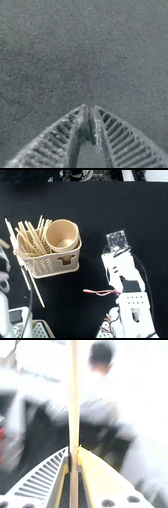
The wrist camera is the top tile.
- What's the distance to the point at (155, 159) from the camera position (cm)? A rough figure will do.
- about 9 cm
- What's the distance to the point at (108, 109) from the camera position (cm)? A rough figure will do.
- about 22 cm
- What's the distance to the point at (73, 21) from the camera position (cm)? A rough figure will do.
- about 26 cm
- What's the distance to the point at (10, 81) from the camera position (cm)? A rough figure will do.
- about 22 cm
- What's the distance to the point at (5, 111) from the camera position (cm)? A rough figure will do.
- about 21 cm
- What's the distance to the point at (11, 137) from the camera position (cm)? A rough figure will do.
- about 20 cm
